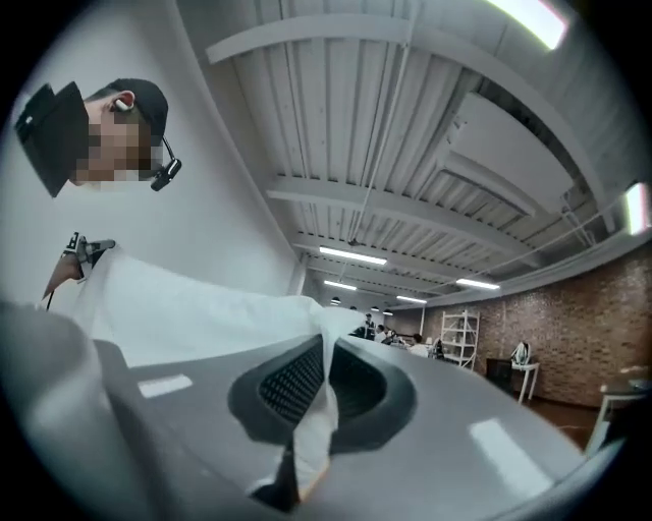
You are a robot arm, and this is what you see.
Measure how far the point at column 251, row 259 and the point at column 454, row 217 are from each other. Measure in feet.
about 10.2 ft
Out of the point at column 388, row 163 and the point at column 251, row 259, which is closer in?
the point at column 388, row 163
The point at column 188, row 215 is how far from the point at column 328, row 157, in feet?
about 5.3 ft
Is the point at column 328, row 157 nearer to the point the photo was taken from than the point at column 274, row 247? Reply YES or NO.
YES
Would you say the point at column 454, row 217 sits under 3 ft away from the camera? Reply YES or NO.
NO
